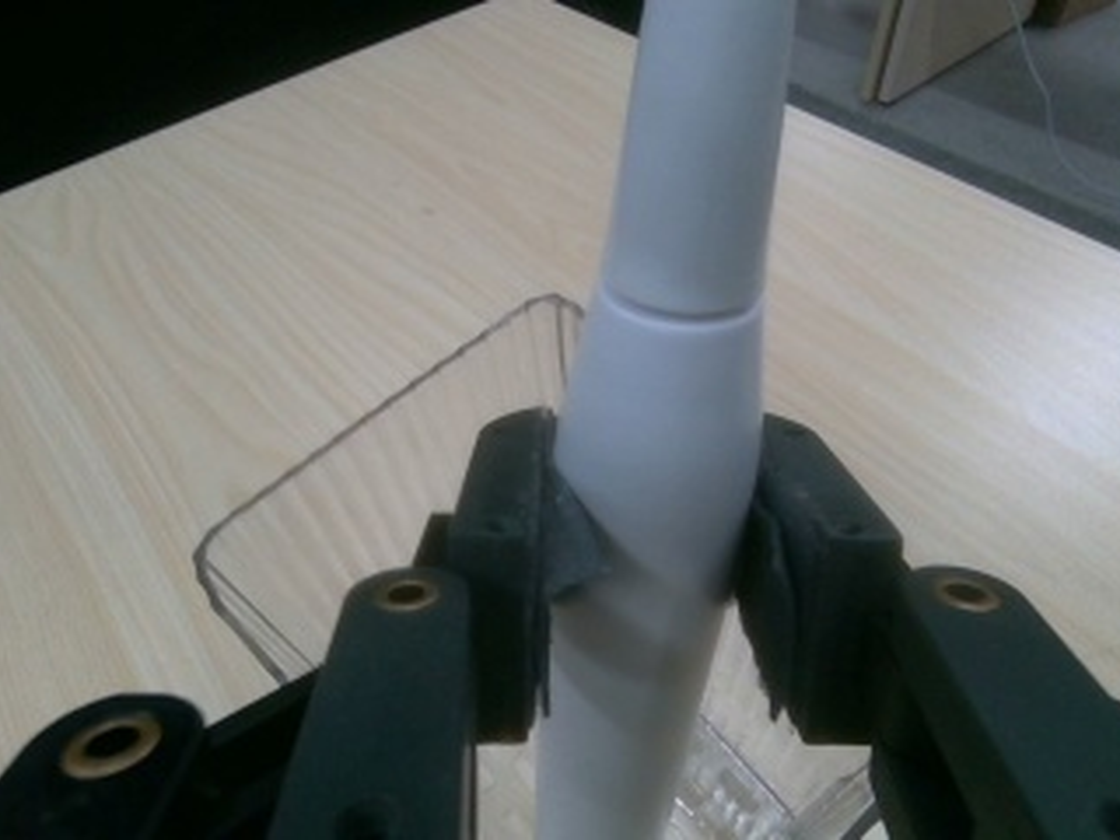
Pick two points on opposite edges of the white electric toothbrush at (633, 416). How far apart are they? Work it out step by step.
Real size ≈ 2.2 cm
Endpoints: (563, 411), (759, 427)
Size in the image = √((759 - 563)² + (427 - 411)²) = 197 px
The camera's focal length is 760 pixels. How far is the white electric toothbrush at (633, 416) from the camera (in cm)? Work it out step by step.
Distance = focal length × real size / size in the image = 760 × 2.2 / 197 = 8.5 cm
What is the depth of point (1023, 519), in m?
0.254
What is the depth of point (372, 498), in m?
0.163
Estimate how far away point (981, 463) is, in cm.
26.9
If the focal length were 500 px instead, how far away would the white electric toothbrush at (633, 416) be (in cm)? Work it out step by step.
Distance = focal length × real size / size in the image = 500 × 2.2 / 197 = 5.6 cm
